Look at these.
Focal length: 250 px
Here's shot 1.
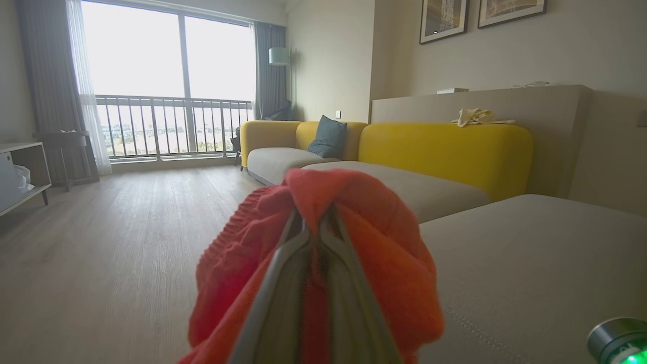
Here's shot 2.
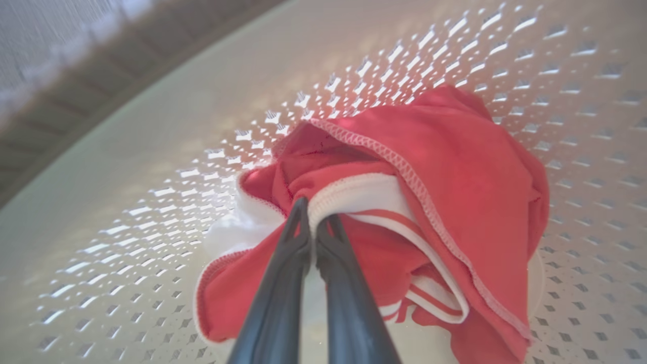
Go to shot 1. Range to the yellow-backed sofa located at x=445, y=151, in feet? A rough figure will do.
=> The depth is 5 feet.
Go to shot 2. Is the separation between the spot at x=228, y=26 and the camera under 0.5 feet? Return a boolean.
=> false
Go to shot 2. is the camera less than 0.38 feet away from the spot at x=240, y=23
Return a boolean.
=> false
